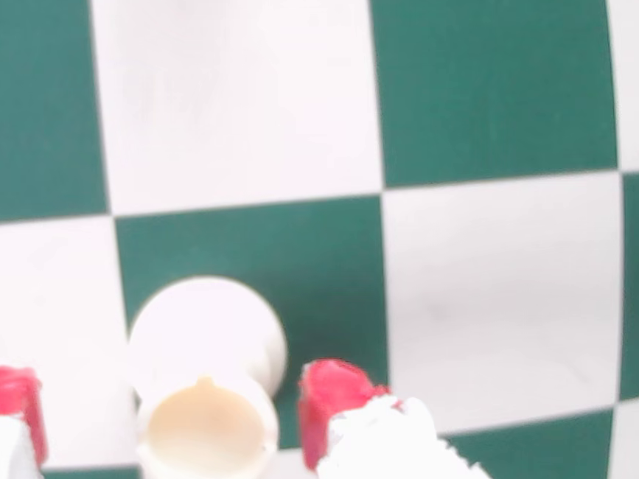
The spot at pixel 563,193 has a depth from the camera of 13cm.
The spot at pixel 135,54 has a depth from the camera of 12cm.
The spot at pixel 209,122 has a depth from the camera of 12cm.
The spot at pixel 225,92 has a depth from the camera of 12cm.
